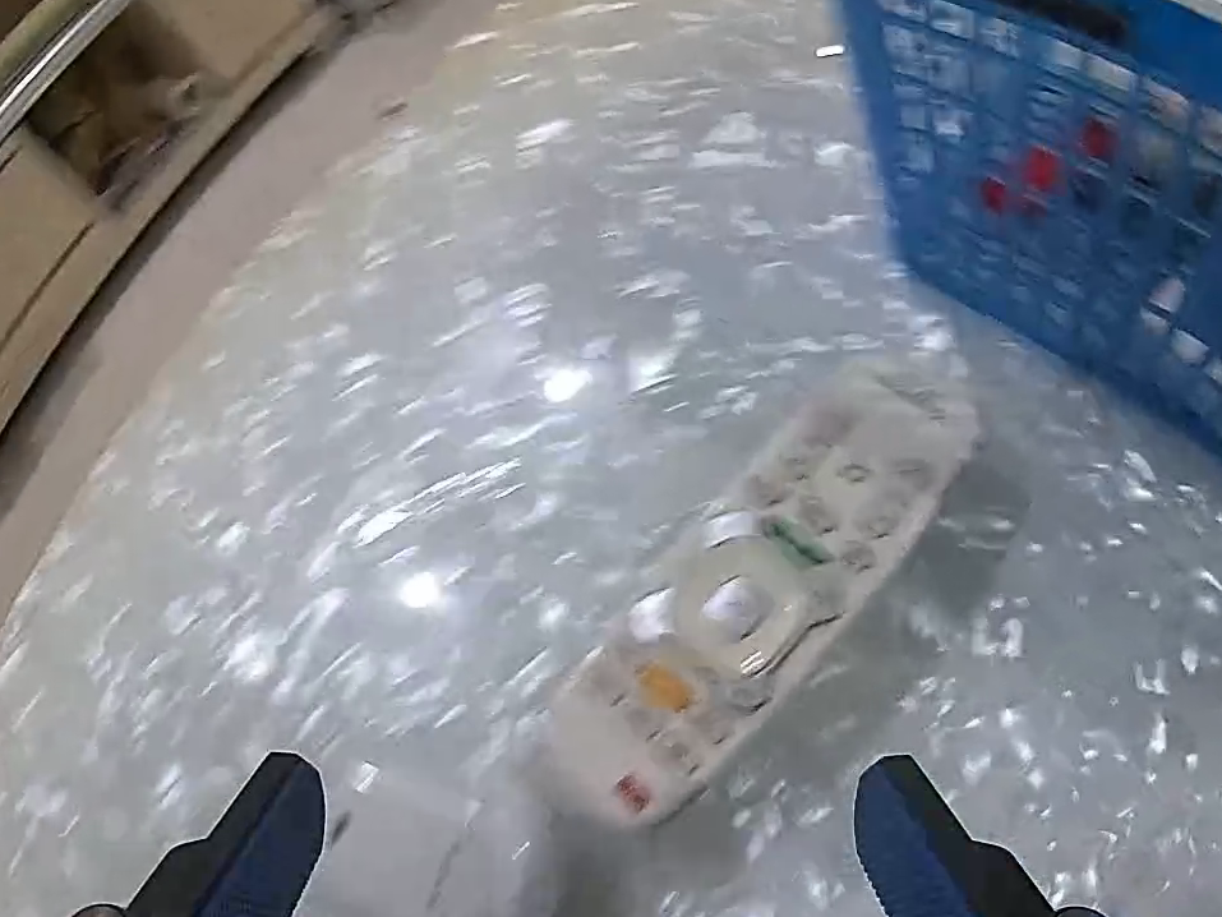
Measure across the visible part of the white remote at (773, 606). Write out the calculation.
True size: about 4.4 cm
Edges: (686, 533), (826, 650)
Apparent size = sqrt((826 - 686)^2 + (650 - 533)^2) = 182 px
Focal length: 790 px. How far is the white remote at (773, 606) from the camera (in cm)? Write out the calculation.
Depth = focal length * true size / apparent size = 790 * 4.4 / 182 = 19.1 cm
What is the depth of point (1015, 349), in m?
0.208
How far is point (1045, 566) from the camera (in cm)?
18.5
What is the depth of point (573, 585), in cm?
22.4
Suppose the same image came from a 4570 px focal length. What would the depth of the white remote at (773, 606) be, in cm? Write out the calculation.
Depth = focal length * true size / apparent size = 4570 * 4.4 / 182 = 110.5 cm
